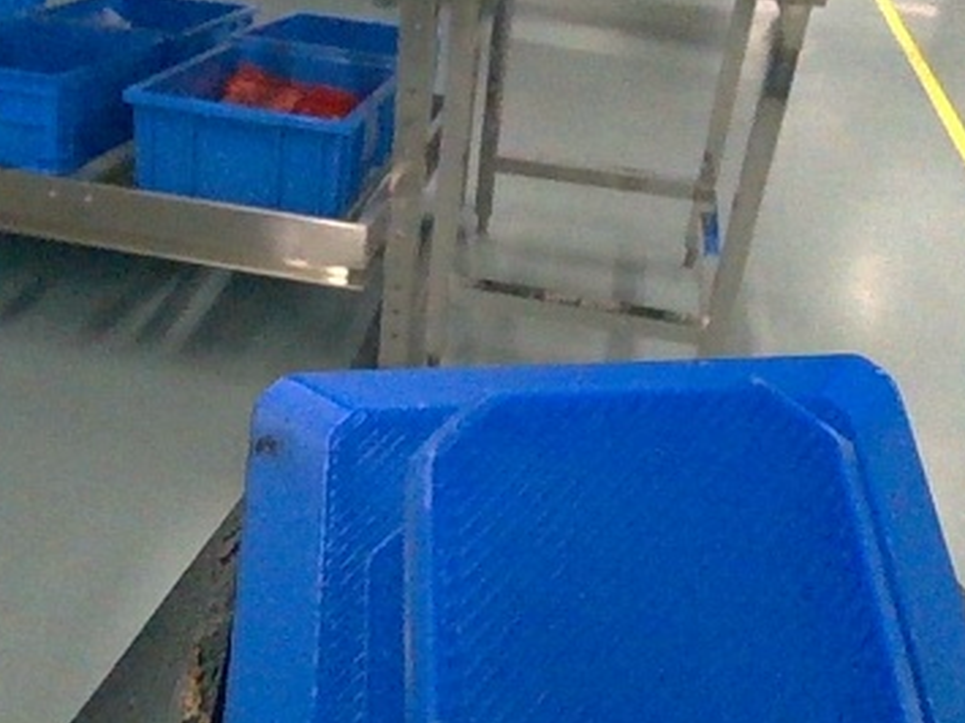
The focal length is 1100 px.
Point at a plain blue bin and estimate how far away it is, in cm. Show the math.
Position in the image: (205, 148)
Edges: (132, 102), (379, 143)
Span in pixels = √((379 - 132)² + (143 - 102)²) = 250 px
True span ≈ 38.8 cm
Depth = focal length · true span / span in pixels = 1100 · 38.8 / 250 = 170.7 cm
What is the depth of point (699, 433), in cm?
7.0
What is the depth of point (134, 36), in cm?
211.6
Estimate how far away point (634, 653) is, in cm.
6.4
